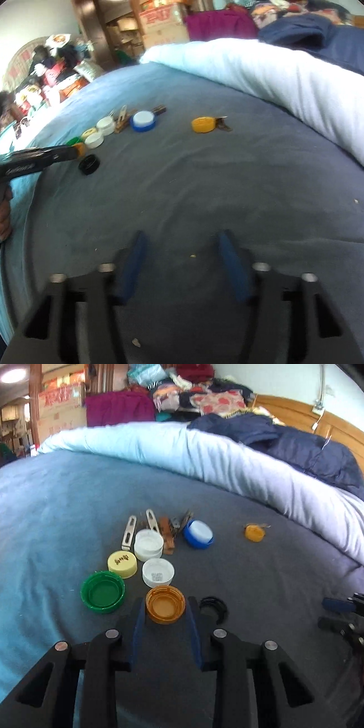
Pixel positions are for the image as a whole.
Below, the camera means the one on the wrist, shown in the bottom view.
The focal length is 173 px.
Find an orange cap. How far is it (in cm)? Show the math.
Pixel: (165, 608)
Opposite edges: (165, 585), (165, 624)
Size in pixels = 624 - 585 = 39 px
True size: about 2.7 cm
Distance from the camera = focal length * true size / size in pixels = 173 * 2.7 / 39 = 12.0 cm
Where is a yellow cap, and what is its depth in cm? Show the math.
Pixel: (121, 564)
Opposite edges: (107, 564), (137, 564)
Size in pixels = 137 - 107 = 30 px
True size: about 2.9 cm
Distance from the camera = focal length * true size / size in pixels = 173 * 2.9 / 30 = 16.7 cm
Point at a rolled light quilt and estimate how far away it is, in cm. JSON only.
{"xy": [220, 461], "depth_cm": 30.1}
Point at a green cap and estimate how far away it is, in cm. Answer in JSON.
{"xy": [102, 596], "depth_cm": 14.1}
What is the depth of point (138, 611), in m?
0.10
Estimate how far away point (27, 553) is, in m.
0.17
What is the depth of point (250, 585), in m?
0.16
